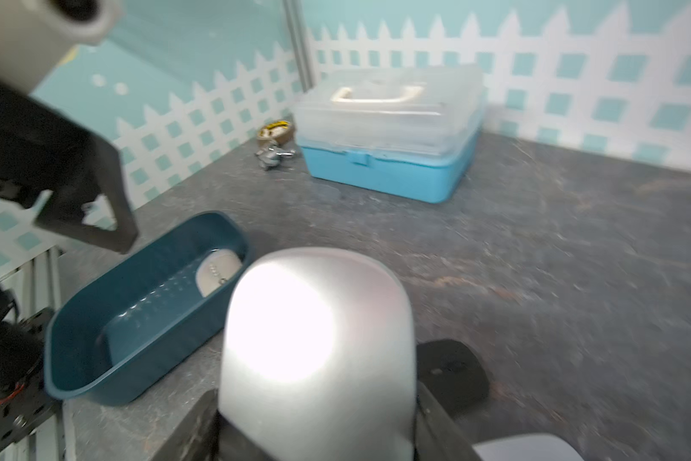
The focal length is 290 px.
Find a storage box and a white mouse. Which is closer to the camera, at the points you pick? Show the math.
Storage box: pixel (387, 132), depth: about 38.2 cm
White mouse: pixel (319, 387), depth: about 7.3 cm
Depths: 7.3 < 38.2
Closer to the camera: white mouse
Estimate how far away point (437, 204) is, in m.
0.411
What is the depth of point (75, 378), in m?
0.321
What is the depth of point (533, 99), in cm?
45.8
